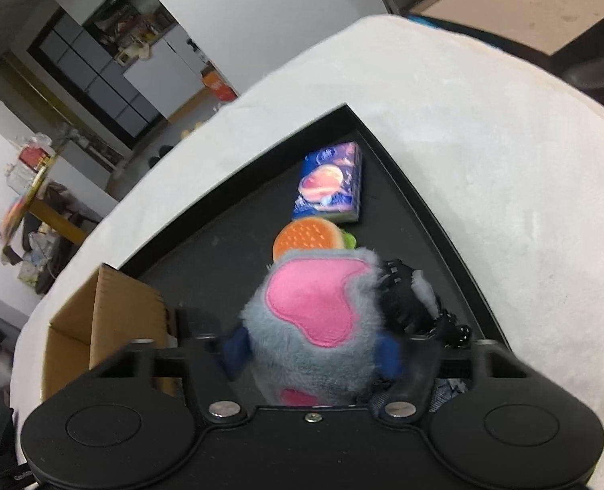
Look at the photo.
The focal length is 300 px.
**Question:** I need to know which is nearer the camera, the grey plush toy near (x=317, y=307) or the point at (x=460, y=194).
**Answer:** grey plush toy near (x=317, y=307)

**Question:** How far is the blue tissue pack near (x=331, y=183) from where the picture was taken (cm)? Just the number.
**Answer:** 20.8

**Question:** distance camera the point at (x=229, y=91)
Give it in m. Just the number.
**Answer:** 1.675

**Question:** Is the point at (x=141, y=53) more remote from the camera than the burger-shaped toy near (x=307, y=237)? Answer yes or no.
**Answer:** Yes

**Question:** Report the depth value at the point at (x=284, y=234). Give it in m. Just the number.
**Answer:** 0.202

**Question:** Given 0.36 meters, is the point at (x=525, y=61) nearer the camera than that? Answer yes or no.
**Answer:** Yes

